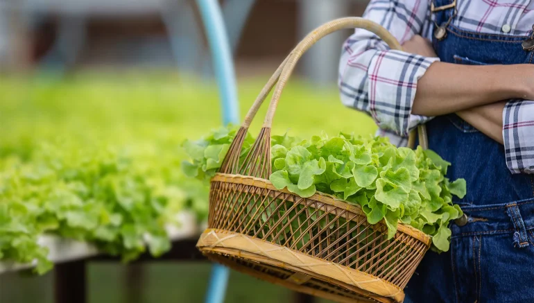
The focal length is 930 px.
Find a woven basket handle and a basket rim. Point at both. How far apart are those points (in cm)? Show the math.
Woven basket handle: at (303, 48), depth ≈ 131.5 cm
Basket rim: at (317, 197), depth ≈ 124.2 cm
Difference in the image plane ≈ 20.8 cm
Depth difference = 131.5 - 124.2 = 7.3 cm
Straight-line distance = √(difference in the image plane² + depth difference²) = √(20.8² + 7.3²) = 22.0 cm
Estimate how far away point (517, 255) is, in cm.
130.6
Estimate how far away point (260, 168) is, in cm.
126.6
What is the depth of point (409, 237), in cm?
127.9
